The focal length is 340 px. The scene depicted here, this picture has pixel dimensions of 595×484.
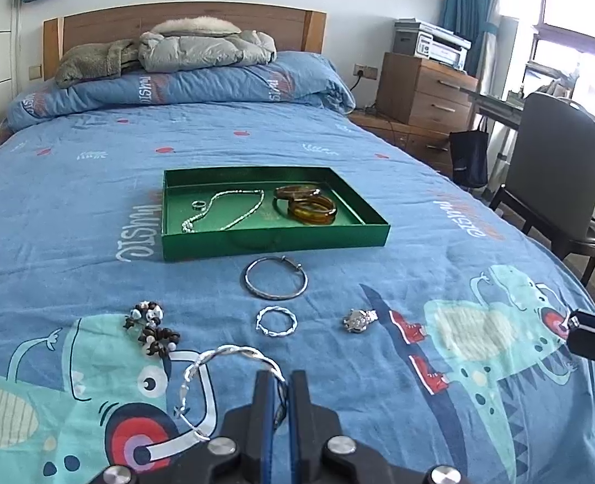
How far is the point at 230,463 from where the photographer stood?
0.220 ft

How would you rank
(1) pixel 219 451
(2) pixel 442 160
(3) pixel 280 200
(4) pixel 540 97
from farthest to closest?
(2) pixel 442 160
(4) pixel 540 97
(3) pixel 280 200
(1) pixel 219 451

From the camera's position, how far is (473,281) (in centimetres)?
43.9

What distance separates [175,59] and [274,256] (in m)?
1.19

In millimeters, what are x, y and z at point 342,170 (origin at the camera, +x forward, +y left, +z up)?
(742, -99, 160)

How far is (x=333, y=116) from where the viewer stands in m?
1.38

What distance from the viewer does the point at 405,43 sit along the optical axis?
178.3 centimetres

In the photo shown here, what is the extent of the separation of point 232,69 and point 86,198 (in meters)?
1.07

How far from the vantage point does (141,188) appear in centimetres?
53.9

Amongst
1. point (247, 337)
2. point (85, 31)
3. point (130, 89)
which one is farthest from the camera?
point (85, 31)

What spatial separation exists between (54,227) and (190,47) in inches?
44.01

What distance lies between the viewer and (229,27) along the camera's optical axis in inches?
54.74

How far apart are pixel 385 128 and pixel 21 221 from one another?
1.78 m

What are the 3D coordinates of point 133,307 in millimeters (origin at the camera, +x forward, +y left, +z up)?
(313, 168, -64)

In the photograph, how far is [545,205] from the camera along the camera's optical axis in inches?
38.93

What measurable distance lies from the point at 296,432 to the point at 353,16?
7.405 feet

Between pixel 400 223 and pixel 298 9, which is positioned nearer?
pixel 400 223

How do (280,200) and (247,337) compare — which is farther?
(280,200)

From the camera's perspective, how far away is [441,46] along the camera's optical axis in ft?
5.60

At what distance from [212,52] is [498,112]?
136.8 centimetres

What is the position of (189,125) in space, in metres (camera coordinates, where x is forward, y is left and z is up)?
(0.955, 0.321, 0.363)

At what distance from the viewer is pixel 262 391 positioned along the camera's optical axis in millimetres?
101
